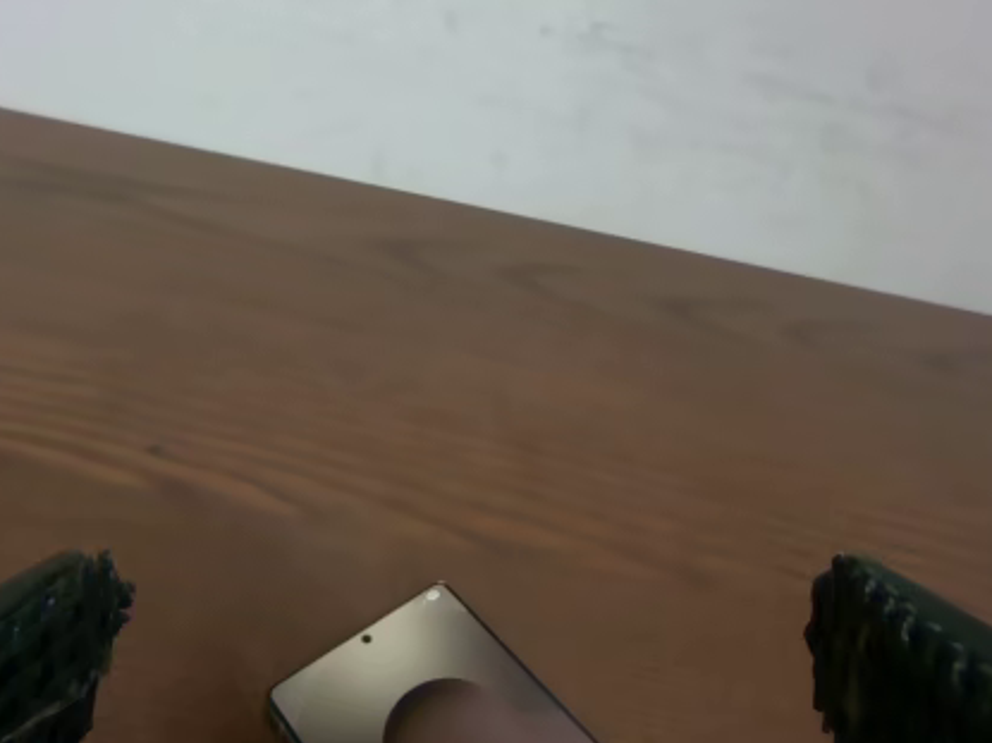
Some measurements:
Query: Ignoring left-right and up-down, how far ahead of the fingers along the tool axis is the phone?
Result: about 101 mm
Query: pointing at the phone: required horizontal and vertical move
Result: left by 14 mm and down by 144 mm
